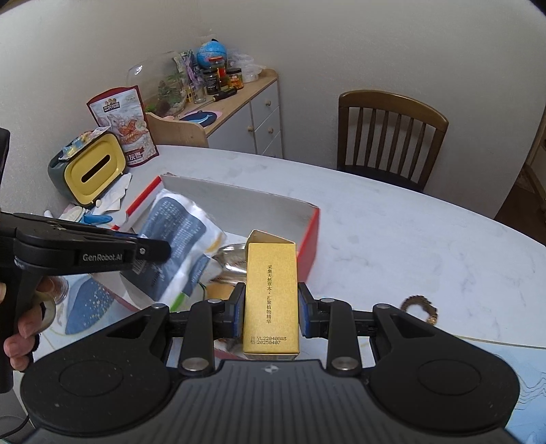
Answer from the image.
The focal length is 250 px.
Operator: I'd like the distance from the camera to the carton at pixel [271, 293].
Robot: roughly 12.8 cm
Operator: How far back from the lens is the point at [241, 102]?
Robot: roughly 80.0 cm
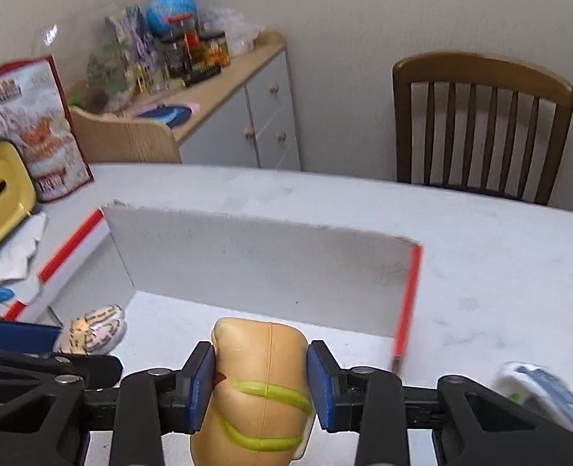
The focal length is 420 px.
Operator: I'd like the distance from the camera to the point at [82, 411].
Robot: roughly 7.7 cm
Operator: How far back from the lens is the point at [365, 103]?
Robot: roughly 111.4 cm
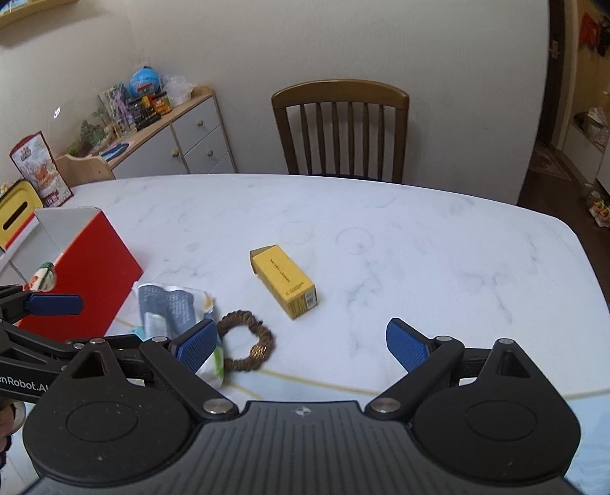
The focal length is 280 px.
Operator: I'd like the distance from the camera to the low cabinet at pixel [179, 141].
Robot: roughly 85.8 cm
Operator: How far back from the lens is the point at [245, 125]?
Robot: roughly 108.3 cm
